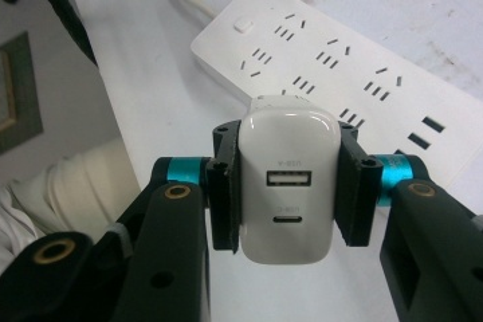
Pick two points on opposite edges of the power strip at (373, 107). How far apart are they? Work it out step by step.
Actual size: about 21.1 cm
Endpoints: (215, 19), (469, 161)
Size in the image = sqrt((469 - 215)^2 + (161 - 19)^2) = 291 px
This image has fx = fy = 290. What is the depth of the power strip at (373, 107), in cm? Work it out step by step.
Depth = focal length * actual size / size in the image = 290 * 21.1 / 291 = 21.0 cm
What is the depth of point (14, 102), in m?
1.438
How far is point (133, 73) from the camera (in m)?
0.288
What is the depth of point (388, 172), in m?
0.086
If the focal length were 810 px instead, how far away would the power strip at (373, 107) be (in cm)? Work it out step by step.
Depth = focal length * actual size / size in the image = 810 * 21.1 / 291 = 58.7 cm
